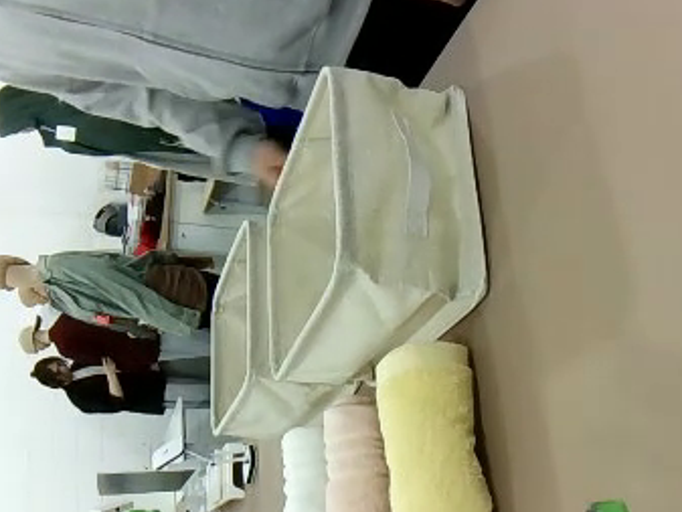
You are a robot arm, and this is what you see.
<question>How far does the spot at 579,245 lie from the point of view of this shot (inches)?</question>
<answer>18.8</answer>
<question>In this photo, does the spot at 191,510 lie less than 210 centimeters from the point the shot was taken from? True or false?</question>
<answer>false</answer>
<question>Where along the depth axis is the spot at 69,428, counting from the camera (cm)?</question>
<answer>478.7</answer>
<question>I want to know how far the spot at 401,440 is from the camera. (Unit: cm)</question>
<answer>56.1</answer>
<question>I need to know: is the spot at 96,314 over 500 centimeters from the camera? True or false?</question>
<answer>false</answer>
